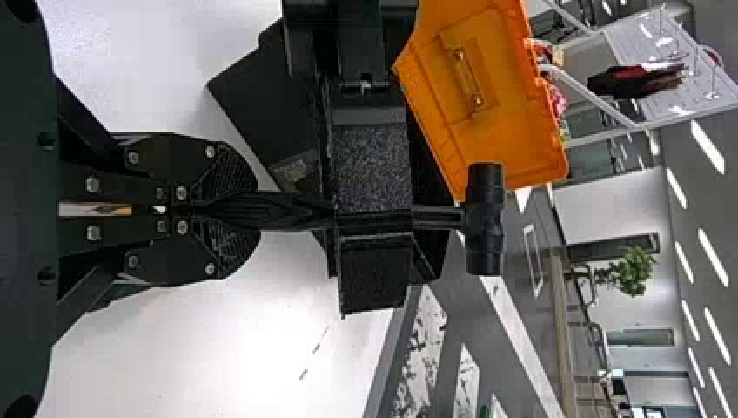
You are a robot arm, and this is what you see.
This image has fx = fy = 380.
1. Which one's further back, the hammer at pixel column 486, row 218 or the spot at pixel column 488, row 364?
That would be the spot at pixel column 488, row 364.
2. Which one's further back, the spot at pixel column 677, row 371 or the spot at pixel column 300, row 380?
That would be the spot at pixel column 677, row 371.
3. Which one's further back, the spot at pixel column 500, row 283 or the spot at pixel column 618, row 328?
That would be the spot at pixel column 618, row 328.
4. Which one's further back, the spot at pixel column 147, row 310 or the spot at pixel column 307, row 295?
That would be the spot at pixel column 307, row 295.
